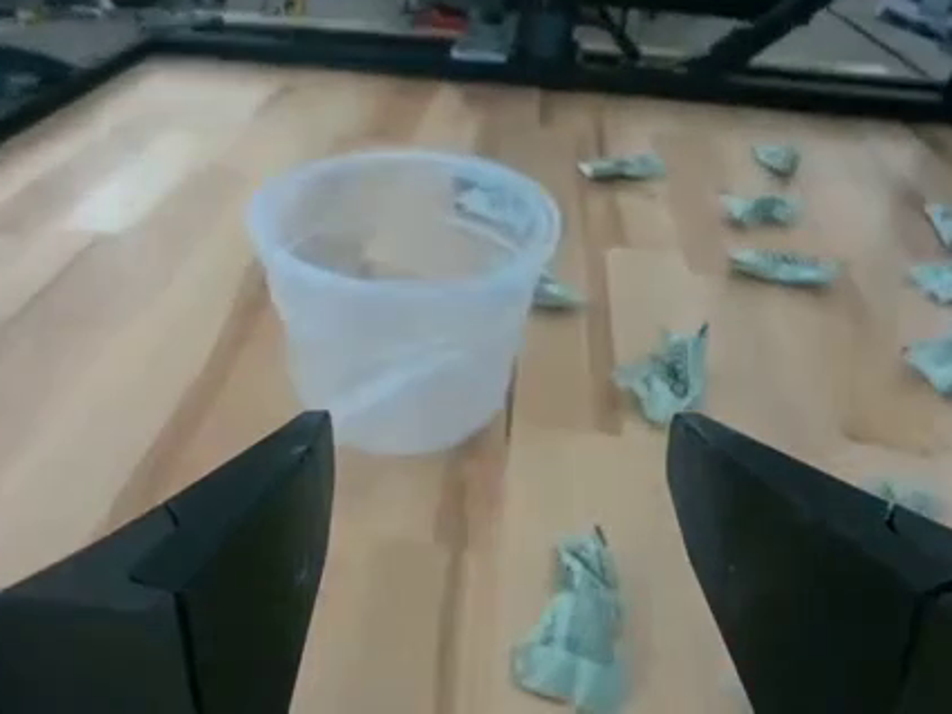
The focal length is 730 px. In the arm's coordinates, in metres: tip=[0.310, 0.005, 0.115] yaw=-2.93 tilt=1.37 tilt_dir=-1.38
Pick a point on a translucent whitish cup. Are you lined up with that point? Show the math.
Translucent whitish cup: pixel (404, 236)
Where the gripper would land if lowered straight down: below the image
Gap right in the image ≈ -0.019 m
Gap up in the image ≈ 0.186 m
Image right, in the arm's axes = (cos(yaw), sin(yaw)) = (cos(-2.93), sin(-2.93)) = (-0.978, -0.210)
Image up, in the arm's axes = (-sin(yaw), cos(yaw)) = (0.210, -0.978)
Move = gap right × image right + gap up × image up = -0.019 × (-0.978, -0.210) + 0.186 × (0.210, -0.978) = (0.058, -0.178) m
Target = tip + move = (0.310, 0.005) + (0.058, -0.178) = (0.368, -0.173) m
Length of the move = √(0.058² + (-0.178)²) = 0.187 m
Lined up (within 0.02 m)? 0.187 ≥ 0.02, so no
